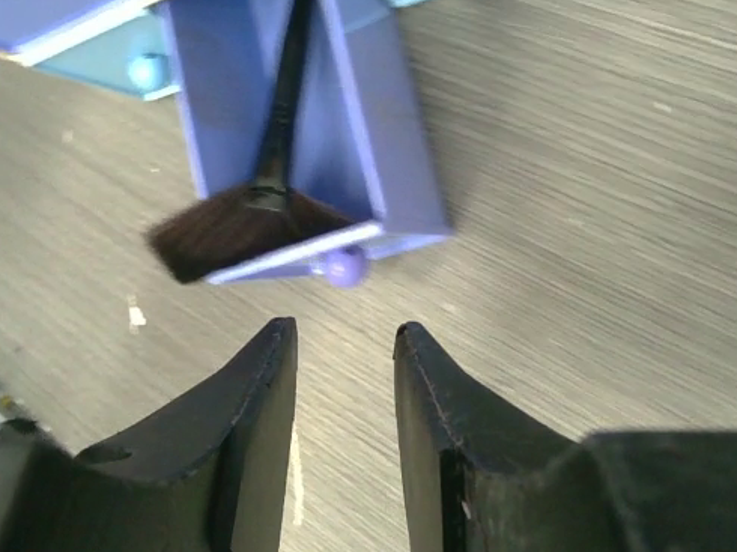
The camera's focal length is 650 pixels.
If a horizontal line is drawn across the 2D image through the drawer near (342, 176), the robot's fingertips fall below it.
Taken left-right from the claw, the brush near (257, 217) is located 3 centimetres to the left.
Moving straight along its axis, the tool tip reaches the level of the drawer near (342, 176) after 14 centimetres.
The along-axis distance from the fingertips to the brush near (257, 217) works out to 9 centimetres.
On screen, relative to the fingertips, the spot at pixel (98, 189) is higher.
